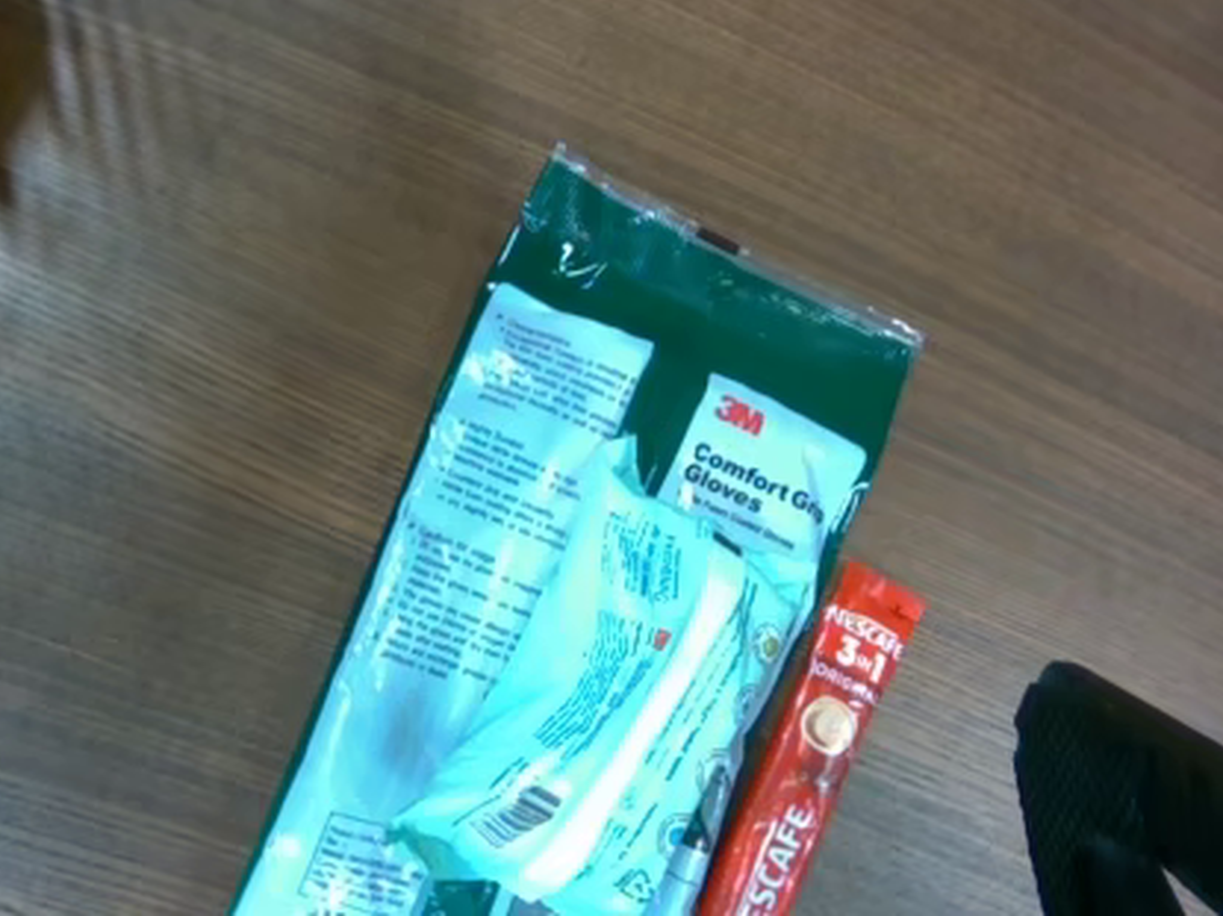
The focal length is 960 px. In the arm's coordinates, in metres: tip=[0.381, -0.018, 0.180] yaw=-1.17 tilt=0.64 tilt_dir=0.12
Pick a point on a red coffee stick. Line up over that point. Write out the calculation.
Red coffee stick: at (867, 619)
Where the gripper would land: (391, 602)
Offset right in the image ≈ 0.151 m
Offset up in the image ≈ -0.008 m
Image right, in the arm's axes = (cos(yaw), sin(yaw)) = (cos(-1.17), sin(-1.17)) = (0.390, -0.921)
Image up, in the arm's axes = (-sin(yaw), cos(yaw)) = (0.921, 0.390)
Move = offset right × image right + offset up × image up = 0.151 × (0.390, -0.921) + (-0.008) × (0.921, 0.390) = (0.052, -0.142) m
New position = tip + move = (0.381, -0.018) + (0.052, -0.142) = (0.433, -0.160) m
Distance to move = √(0.052² + (-0.142)²) = 0.151 m
Lined up already (within 0.02 m)? 0.151 ≥ 0.02, so no
